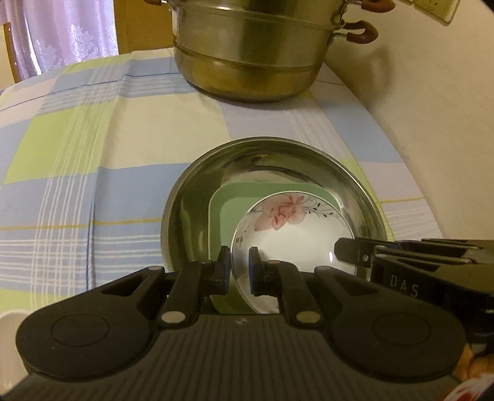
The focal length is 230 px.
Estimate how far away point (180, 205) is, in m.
0.20
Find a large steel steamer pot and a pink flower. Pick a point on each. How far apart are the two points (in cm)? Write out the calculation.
Large steel steamer pot: at (246, 50), depth ≈ 25.3 cm
Pink flower: at (282, 208), depth ≈ 18.8 cm
Gap across the image ≈ 19.8 cm
Depth gap = 25.3 - 18.8 = 6.5 cm
Distance = √(gap across the image² + depth gap²) = √(19.8² + 6.5²) = 20.8 cm
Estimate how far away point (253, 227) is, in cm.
18.2
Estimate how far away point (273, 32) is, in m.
0.23
